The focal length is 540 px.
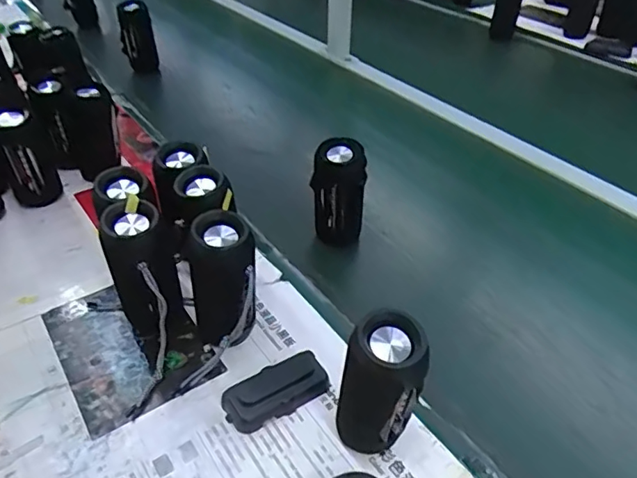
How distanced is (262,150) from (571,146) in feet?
3.005

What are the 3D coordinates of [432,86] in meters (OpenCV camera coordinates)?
(0.326, -0.435, 1.533)

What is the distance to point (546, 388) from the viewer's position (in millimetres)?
599

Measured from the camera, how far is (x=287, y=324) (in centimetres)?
63.5

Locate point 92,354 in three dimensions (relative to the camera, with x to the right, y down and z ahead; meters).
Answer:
(-0.250, 0.128, 0.595)

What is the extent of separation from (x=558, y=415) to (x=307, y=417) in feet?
0.909

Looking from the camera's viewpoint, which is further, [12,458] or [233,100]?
[233,100]

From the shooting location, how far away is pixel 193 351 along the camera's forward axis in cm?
60.3

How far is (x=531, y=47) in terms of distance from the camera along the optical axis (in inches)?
59.37

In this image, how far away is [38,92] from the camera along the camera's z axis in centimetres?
82.3

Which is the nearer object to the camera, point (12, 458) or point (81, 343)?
point (12, 458)

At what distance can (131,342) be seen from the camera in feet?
2.008

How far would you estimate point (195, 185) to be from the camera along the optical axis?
59.8 cm

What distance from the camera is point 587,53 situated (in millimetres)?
1458

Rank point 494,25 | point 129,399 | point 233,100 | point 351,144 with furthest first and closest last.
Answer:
point 494,25, point 233,100, point 351,144, point 129,399

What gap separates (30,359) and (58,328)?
5.0 centimetres

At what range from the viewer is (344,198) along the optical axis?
70.6cm

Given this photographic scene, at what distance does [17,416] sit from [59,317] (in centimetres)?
13.2

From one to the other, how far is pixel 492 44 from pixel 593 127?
372 millimetres

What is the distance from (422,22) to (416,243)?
87.1cm

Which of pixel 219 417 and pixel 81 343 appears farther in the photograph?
pixel 81 343

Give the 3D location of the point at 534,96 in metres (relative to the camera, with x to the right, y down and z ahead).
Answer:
(0.625, -0.414, 1.555)

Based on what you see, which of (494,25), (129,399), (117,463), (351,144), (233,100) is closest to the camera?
(117,463)
